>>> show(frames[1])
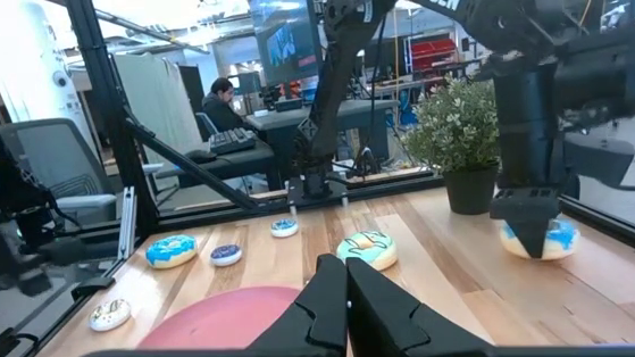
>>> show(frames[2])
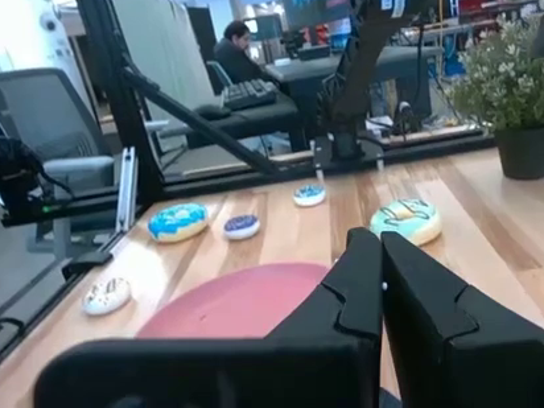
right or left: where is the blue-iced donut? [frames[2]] left
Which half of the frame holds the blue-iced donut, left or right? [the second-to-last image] left
